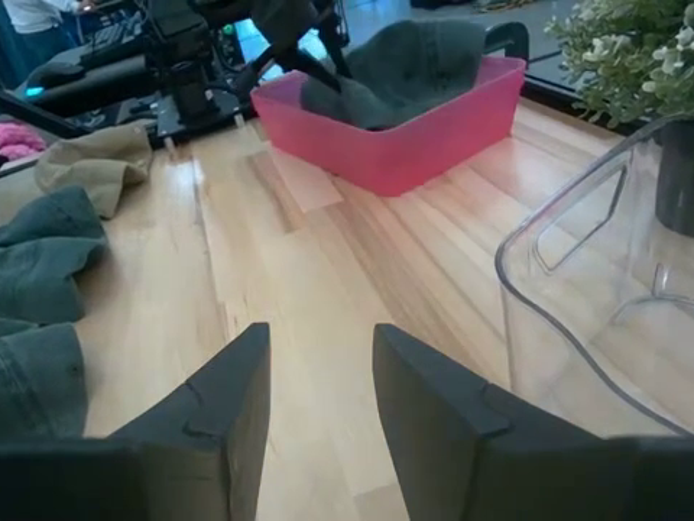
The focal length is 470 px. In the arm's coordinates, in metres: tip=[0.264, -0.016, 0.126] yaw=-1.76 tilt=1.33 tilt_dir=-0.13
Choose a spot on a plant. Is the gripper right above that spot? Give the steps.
Plant: pixel (655, 51)
Spot straight below the gripper: below the image
Error right in the image ≈ 0.173 m
Error up in the image ≈ 0.165 m
Image right, in the arm's axes = (cos(yaw), sin(yaw)) = (cos(-1.76), sin(-1.76)) = (-0.188, -0.982)
Image up, in the arm's axes = (-sin(yaw), cos(yaw)) = (0.982, -0.188)
Move = error right × image right + error up × image up = 0.173 × (-0.188, -0.982) + 0.165 × (0.982, -0.188) = (0.130, -0.201) m
New position = tip + move = (0.264, -0.016) + (0.130, -0.201) = (0.394, -0.217) m
Distance to move = √(0.130² + (-0.201)²) = 0.239 m
Lined up (within 0.02 m)? 0.239 ≥ 0.02, so no
